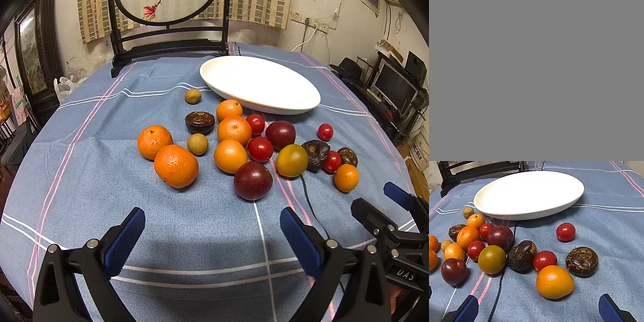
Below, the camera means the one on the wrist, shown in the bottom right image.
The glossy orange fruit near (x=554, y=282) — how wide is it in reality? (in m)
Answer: Approx. 0.040m.
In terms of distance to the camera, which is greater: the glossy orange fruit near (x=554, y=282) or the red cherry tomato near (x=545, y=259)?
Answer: The red cherry tomato.
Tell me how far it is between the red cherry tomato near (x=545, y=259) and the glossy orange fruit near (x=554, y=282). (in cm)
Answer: Approx. 3.7cm.
